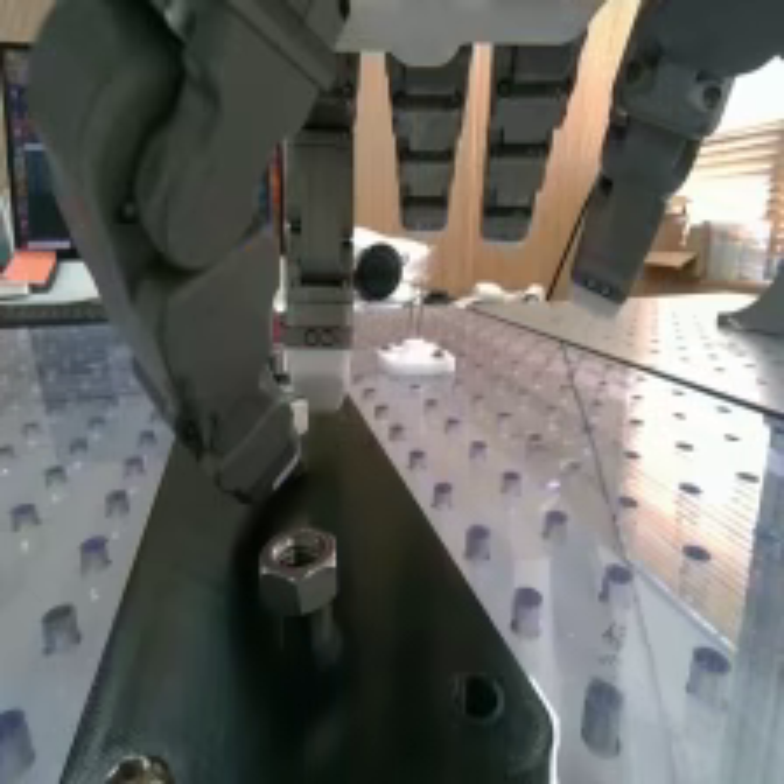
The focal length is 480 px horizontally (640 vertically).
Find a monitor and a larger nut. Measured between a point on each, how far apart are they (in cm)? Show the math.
Monitor: pixel (36, 218), depth ≈ 96.8 cm
Larger nut: pixel (299, 568), depth ≈ 7.9 cm
Gap across the image ≈ 77.3 cm
Depth gap = 96.8 - 7.9 = 88.9 cm
Distance = √(gap across the image² + depth gap²) = √(77.3² + 88.9²) = 117.8 cm
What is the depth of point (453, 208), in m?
2.841
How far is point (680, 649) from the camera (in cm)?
9.5
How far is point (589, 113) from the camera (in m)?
3.067
